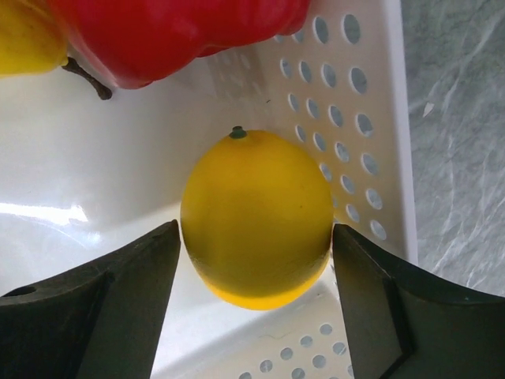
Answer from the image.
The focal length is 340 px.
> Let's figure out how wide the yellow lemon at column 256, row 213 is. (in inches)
2.4 inches.
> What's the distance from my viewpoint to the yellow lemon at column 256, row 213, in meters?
0.121 meters.
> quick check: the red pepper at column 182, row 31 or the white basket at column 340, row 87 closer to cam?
The red pepper.
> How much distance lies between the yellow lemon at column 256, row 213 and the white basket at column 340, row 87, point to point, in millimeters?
52 millimeters.
